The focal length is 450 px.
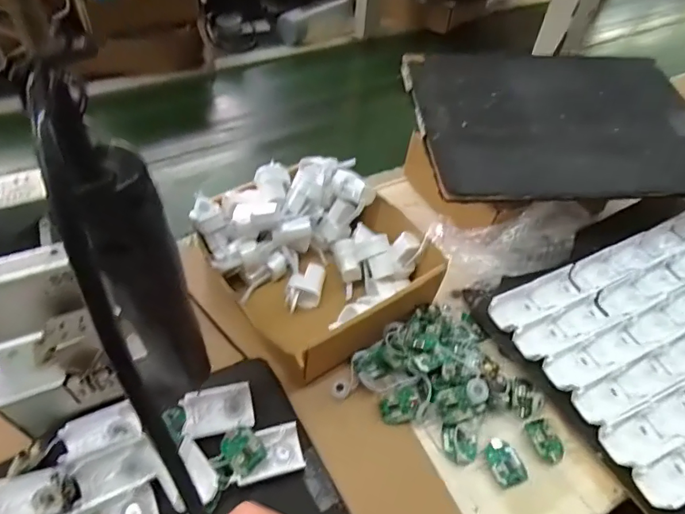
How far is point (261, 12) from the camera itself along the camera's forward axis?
3.423ft

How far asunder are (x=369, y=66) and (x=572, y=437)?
82.1cm

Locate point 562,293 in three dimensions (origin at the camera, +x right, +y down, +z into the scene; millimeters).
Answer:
(226, 38, 487)

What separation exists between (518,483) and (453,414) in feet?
0.237

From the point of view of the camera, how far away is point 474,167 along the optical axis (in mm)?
484

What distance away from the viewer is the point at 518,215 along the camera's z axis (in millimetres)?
503

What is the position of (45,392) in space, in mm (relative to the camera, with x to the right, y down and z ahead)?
(-221, 101, 323)

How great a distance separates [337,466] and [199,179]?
442mm

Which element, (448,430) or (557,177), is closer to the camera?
(448,430)

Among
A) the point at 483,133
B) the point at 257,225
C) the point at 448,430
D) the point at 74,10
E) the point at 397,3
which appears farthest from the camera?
the point at 397,3

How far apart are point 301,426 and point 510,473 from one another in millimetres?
177

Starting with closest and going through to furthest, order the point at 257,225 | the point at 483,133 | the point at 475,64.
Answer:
the point at 257,225 < the point at 483,133 < the point at 475,64

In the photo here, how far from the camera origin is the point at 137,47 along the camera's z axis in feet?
2.651

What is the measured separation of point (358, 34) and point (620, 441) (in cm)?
86.4

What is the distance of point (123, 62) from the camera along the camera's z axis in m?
0.803

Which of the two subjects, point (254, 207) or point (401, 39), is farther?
point (401, 39)

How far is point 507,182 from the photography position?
1.572 feet

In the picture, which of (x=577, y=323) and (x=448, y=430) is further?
(x=577, y=323)

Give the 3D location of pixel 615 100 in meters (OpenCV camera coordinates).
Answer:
(0.325, -0.187, 0.569)

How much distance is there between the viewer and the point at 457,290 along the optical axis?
19.07 inches

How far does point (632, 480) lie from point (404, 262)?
0.854ft

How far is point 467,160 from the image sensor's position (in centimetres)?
49.0

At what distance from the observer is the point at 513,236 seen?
1.638ft
